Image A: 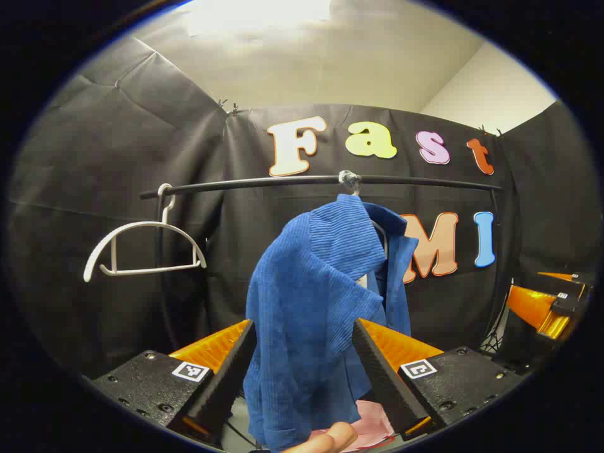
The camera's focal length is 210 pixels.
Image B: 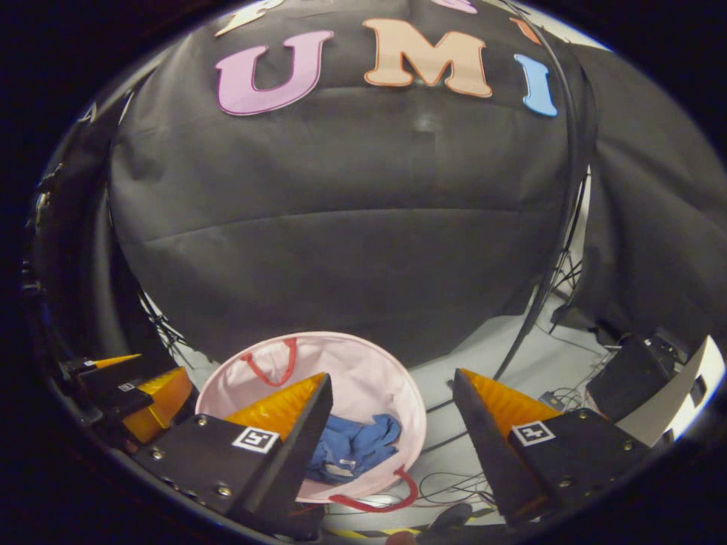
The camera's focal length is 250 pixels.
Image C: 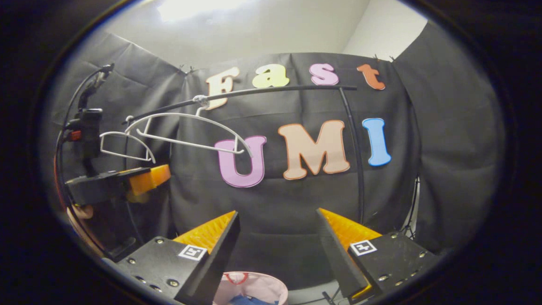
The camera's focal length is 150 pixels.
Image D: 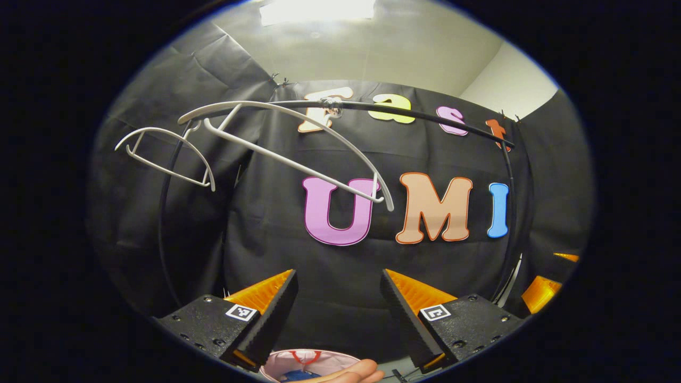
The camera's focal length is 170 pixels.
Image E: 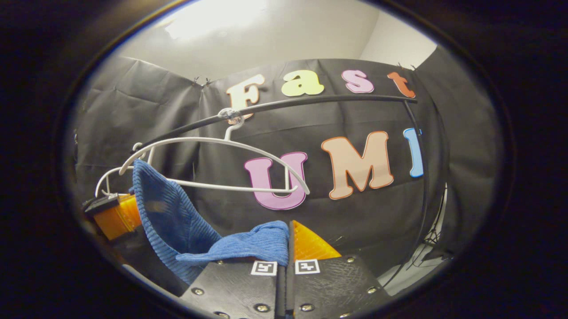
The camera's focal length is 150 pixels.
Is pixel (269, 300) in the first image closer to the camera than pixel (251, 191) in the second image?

Yes

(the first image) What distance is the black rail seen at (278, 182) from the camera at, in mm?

339 mm

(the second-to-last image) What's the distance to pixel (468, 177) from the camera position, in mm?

569 mm

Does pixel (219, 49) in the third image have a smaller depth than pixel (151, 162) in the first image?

No

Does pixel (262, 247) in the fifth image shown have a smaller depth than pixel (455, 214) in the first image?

Yes

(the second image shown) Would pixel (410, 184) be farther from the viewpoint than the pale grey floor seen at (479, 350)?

No

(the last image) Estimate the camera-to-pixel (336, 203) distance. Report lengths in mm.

581 mm

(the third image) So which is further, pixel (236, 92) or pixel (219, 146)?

Pixel (219, 146)

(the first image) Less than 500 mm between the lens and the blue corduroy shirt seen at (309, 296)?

Yes

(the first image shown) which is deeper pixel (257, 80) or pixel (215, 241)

Pixel (257, 80)

